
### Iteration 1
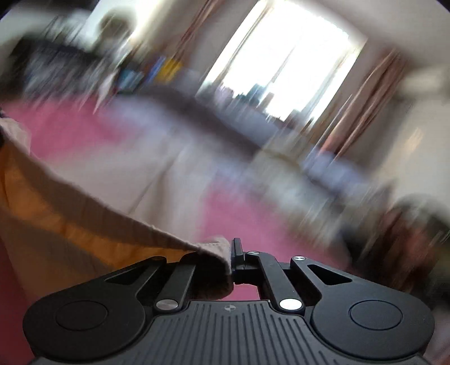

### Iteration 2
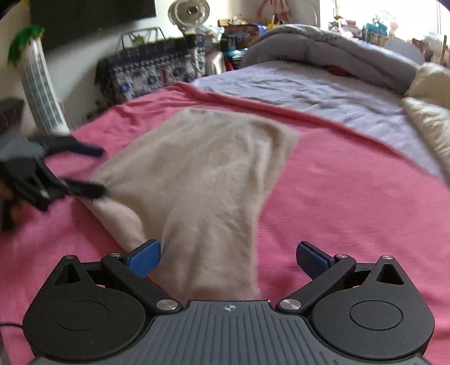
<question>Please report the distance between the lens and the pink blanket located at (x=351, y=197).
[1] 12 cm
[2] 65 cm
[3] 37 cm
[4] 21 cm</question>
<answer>[4] 21 cm</answer>
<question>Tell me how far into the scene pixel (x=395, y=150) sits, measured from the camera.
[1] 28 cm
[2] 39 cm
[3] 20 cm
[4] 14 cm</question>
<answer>[1] 28 cm</answer>
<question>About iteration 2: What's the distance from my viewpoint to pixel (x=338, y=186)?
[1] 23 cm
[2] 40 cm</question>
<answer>[1] 23 cm</answer>
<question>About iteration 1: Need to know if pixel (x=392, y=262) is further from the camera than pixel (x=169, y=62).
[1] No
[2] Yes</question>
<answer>[1] No</answer>
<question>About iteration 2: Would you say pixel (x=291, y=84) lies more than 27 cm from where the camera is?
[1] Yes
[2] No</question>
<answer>[1] Yes</answer>
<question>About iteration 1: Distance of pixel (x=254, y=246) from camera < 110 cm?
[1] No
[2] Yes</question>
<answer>[2] Yes</answer>
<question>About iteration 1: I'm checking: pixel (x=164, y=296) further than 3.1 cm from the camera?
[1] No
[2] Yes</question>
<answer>[2] Yes</answer>
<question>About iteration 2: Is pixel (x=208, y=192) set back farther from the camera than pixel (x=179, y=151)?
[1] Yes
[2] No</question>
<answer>[2] No</answer>
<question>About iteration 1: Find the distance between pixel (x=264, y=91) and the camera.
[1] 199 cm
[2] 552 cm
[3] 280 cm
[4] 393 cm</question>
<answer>[3] 280 cm</answer>
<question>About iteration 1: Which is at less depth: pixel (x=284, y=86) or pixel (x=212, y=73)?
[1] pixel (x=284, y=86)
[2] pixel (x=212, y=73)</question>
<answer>[2] pixel (x=212, y=73)</answer>
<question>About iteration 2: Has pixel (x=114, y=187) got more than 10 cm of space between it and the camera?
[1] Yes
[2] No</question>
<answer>[1] Yes</answer>
